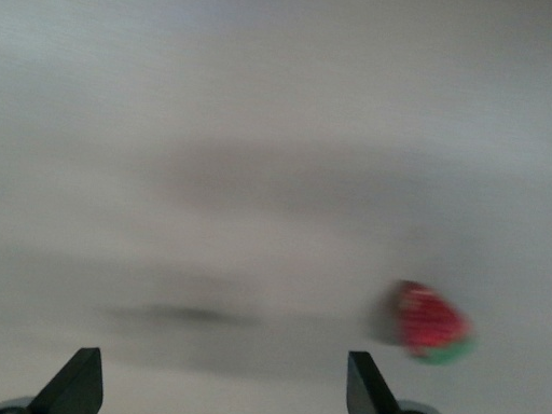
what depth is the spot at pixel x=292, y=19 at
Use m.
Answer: 0.170 meters
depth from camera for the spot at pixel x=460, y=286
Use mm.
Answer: 212 millimeters
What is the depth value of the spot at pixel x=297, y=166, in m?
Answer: 0.186 meters
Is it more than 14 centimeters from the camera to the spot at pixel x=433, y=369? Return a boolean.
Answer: True
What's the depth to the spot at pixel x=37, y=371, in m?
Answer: 0.192 meters
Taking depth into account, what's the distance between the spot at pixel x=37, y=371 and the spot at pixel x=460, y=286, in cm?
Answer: 21.0 centimeters
